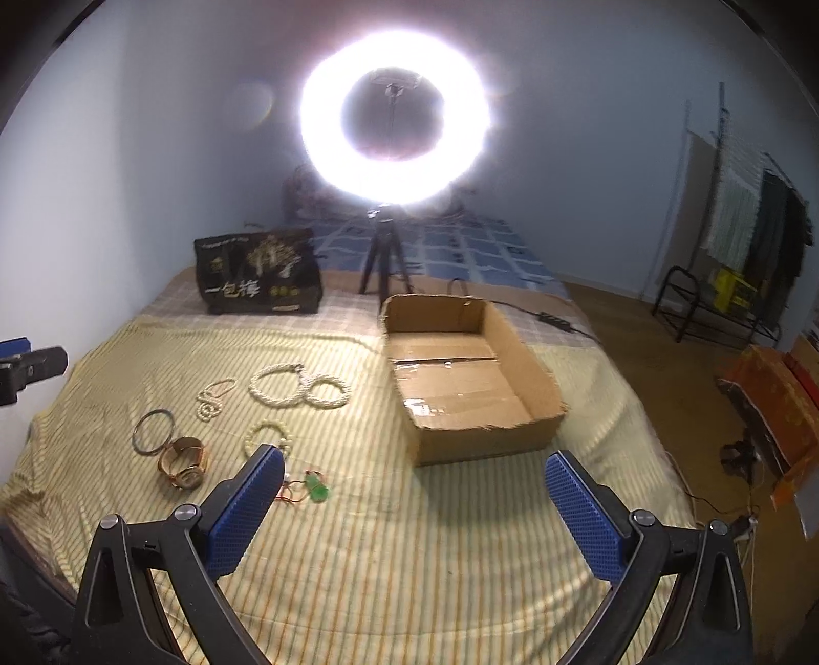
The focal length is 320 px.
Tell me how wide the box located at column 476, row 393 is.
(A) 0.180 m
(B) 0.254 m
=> A
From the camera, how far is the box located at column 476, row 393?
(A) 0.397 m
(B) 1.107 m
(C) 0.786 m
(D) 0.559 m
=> A
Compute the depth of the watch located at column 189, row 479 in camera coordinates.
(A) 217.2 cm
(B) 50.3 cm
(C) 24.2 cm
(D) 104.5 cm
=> C
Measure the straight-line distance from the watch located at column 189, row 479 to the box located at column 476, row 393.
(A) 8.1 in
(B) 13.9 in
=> B
